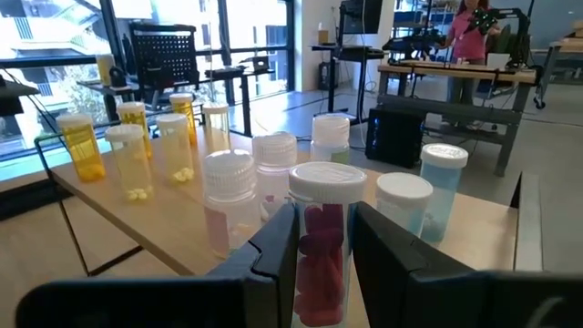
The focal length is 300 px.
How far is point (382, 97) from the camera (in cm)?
275.0
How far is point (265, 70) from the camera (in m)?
2.94
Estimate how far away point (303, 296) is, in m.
0.10
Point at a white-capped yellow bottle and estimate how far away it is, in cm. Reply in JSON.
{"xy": [76, 126], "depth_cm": 25.5}
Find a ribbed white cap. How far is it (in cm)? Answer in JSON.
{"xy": [274, 146], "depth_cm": 20.2}
